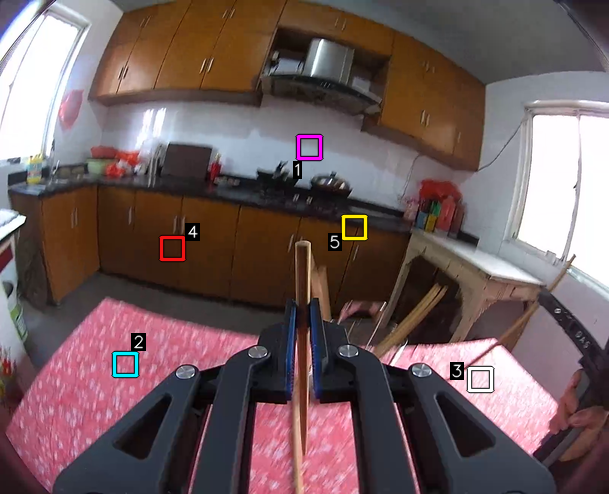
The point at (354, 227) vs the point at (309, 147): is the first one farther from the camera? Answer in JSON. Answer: {"estimate": false}
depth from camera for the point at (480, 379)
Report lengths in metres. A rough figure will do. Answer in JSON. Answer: {"estimate_m": 0.4}
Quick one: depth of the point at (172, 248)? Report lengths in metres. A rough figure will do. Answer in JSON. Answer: {"estimate_m": 1.4}
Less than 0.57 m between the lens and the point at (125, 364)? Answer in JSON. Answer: {"estimate": true}
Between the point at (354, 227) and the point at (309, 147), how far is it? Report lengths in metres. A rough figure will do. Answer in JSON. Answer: {"estimate_m": 0.8}
